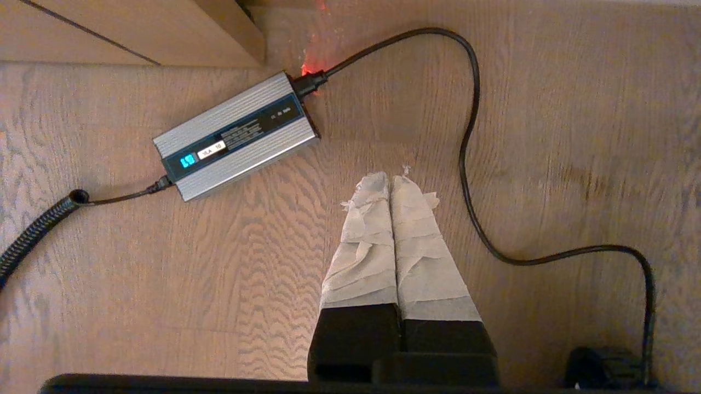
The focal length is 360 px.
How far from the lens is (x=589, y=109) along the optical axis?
0.523 metres

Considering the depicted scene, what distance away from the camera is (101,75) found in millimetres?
542

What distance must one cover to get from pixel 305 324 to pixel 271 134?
1.008 ft

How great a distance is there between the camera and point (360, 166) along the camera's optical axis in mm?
544

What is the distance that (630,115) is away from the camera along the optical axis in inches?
20.54

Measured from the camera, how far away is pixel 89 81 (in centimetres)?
54.4

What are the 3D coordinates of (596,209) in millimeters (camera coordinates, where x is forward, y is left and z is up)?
(538, -375, -12)

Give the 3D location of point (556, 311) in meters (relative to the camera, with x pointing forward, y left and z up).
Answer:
(0.558, -0.325, -0.175)

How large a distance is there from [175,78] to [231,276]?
31.9 cm

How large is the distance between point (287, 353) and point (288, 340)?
0.024 meters

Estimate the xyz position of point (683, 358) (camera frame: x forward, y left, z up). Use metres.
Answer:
(0.557, -0.525, -0.248)

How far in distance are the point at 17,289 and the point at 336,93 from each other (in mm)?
625

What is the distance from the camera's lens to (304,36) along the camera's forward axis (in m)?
0.528

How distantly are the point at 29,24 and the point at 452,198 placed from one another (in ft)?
1.828

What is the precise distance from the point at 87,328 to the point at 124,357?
0.257 ft

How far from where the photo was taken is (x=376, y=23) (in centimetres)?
52.1

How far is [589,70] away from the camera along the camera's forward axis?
1.696 feet

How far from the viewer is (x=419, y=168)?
54.0cm
